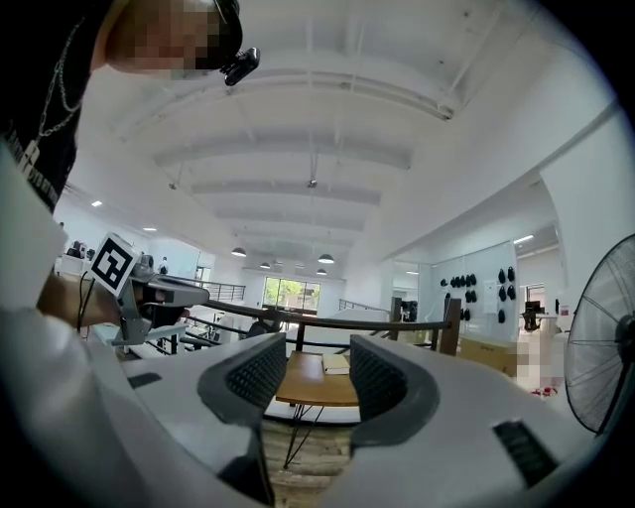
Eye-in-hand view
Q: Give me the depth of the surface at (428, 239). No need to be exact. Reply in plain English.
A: 1.9 m from the camera.
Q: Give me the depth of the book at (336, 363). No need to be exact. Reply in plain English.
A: 0.9 m from the camera.
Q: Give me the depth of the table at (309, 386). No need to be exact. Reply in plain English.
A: 0.6 m from the camera.
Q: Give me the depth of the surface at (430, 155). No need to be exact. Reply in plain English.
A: 1.6 m from the camera.
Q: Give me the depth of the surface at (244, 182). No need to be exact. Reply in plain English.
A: 3.4 m from the camera.
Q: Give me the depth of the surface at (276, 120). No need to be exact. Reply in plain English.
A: 1.8 m from the camera.
